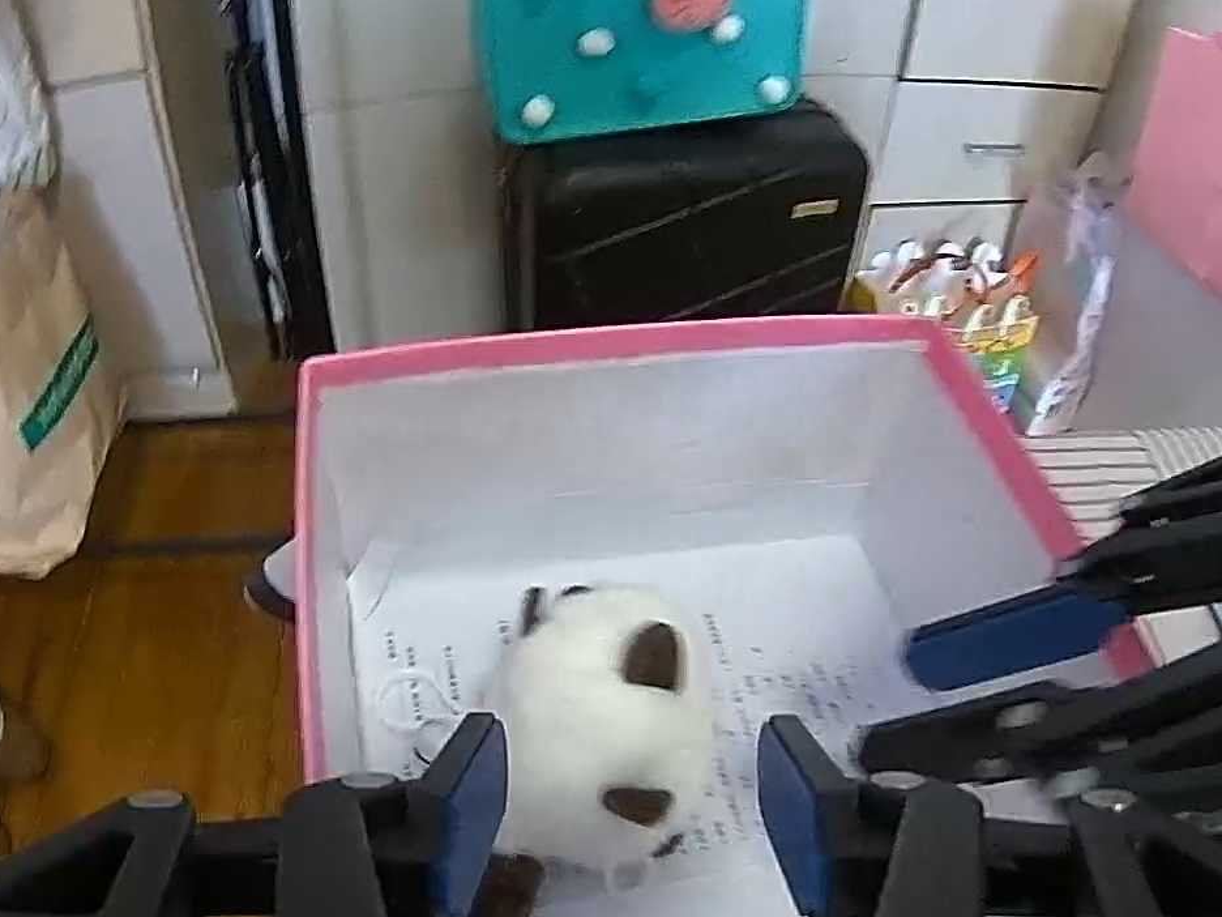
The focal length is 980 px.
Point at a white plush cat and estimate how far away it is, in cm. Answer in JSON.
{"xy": [606, 738], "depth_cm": 24.9}
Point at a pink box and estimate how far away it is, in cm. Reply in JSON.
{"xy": [619, 346], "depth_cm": 29.4}
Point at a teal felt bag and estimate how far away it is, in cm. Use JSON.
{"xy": [639, 20], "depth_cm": 76.8}
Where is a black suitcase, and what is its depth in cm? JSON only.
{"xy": [684, 216], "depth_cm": 88.1}
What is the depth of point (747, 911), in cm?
28.1
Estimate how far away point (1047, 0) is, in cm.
102.1
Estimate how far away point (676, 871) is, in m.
0.29
